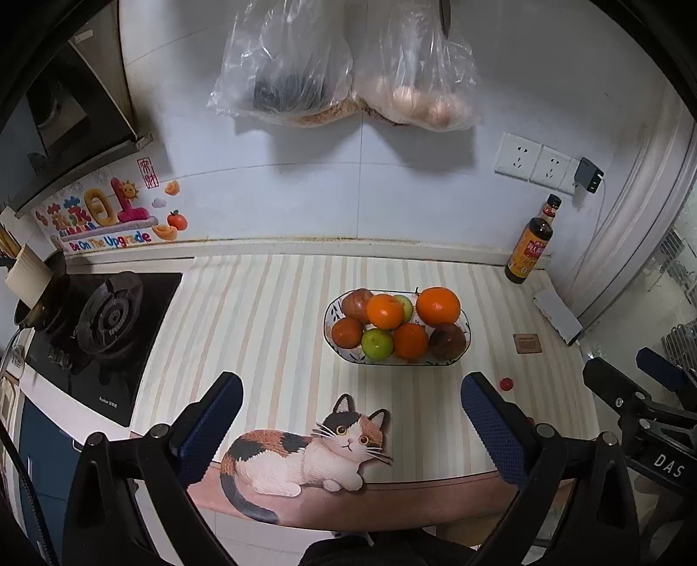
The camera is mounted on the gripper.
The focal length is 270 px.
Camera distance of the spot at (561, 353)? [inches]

~18.2 inches.

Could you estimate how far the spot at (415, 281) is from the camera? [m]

~0.579 metres.

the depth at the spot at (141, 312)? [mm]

~501 millimetres.

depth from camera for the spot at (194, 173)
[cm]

~44.4 centimetres.

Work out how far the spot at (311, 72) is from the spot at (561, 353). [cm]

~70.5 centimetres.

